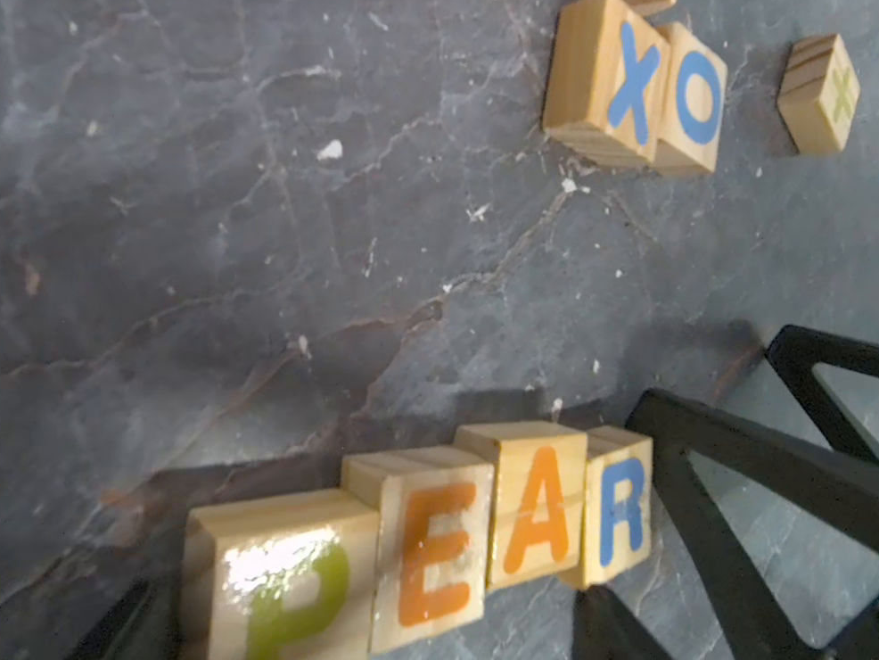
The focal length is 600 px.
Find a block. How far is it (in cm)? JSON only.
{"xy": [277, 595], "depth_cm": 9.4}
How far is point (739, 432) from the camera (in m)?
0.147
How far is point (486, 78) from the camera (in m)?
0.136
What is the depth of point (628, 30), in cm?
14.2
